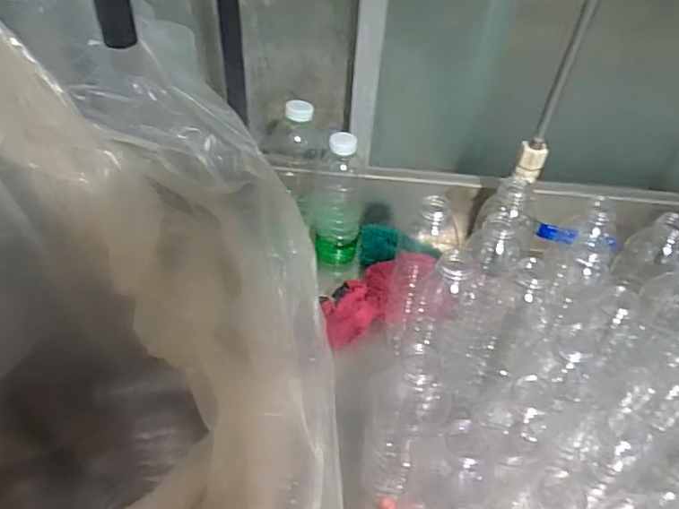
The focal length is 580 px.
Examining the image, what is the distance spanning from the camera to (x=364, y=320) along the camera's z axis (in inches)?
25.91

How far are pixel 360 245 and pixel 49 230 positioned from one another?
39.6 cm

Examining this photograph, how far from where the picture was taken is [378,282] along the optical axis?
2.228 feet

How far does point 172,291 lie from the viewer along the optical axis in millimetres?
498

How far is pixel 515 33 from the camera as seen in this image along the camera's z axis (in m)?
0.72

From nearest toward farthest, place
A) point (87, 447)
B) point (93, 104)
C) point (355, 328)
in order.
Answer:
point (93, 104), point (355, 328), point (87, 447)

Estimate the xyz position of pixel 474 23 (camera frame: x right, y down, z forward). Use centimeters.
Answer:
(17.0, -29.1, 72.0)

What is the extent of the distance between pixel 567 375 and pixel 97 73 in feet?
1.48

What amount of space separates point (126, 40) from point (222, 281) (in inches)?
8.90

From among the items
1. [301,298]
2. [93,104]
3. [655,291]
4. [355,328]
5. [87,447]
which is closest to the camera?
[93,104]

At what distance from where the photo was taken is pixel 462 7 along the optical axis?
2.320ft

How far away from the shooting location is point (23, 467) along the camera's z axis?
72.1cm

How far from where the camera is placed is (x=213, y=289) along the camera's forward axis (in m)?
0.51

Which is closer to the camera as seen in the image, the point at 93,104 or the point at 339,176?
the point at 93,104

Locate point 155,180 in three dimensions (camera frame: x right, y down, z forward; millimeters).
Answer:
(-153, -62, 484)

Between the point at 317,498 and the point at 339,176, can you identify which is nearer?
the point at 317,498

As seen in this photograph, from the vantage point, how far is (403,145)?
815 millimetres

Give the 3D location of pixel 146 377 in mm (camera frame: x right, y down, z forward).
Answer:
(-250, 160, 752)

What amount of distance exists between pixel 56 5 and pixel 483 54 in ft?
1.75

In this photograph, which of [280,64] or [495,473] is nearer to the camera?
[495,473]

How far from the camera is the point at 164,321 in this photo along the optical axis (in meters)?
0.50

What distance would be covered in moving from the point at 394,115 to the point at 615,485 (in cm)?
51.9

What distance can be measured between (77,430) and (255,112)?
490 millimetres
